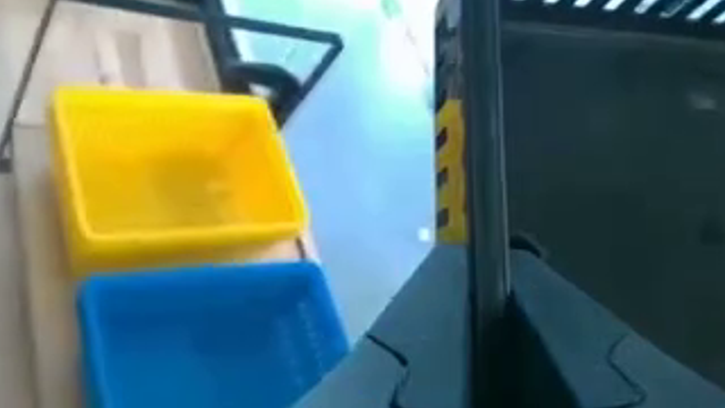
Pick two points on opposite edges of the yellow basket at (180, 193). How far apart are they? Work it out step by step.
Real span ≈ 17.0 cm
Opposite edges: (58, 184), (289, 157)
Span in the image = sqrt((289 - 58)^2 + (184 - 157)^2) = 233 px
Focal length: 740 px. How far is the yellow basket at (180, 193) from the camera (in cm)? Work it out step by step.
Depth = focal length * real span / span in the image = 740 * 17.0 / 233 = 54.0 cm
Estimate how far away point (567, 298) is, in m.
0.085
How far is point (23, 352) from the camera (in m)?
0.464
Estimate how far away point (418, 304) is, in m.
0.083
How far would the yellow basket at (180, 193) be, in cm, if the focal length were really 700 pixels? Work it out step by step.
Depth = focal length * real span / span in the image = 700 * 17.0 / 233 = 51.1 cm
